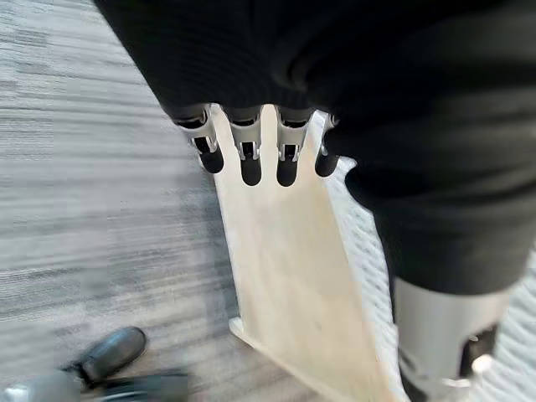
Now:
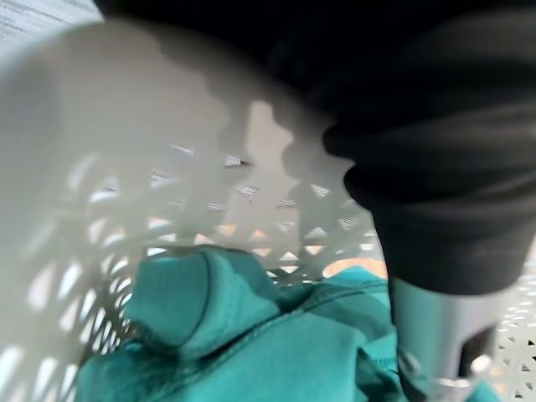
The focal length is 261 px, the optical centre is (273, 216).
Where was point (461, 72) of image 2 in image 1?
on the gripper
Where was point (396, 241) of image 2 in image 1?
on the gripper
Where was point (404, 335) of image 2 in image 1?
on the gripper
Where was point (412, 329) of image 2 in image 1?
on the gripper
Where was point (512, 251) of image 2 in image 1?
on the gripper
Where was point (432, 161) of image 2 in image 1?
on the gripper
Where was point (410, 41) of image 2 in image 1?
on the gripper
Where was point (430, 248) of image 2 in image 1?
on the gripper
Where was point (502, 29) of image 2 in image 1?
on the gripper
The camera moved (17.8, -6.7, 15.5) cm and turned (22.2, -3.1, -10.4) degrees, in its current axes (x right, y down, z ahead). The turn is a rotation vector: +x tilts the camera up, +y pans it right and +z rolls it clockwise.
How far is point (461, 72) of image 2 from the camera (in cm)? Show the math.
In image 1: it moves with the camera, so can't triangulate
Estimated depth ≈ 3.9 cm
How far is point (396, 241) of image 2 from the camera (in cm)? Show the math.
In image 1: it moves with the camera, so can't triangulate
Estimated depth ≈ 6.1 cm
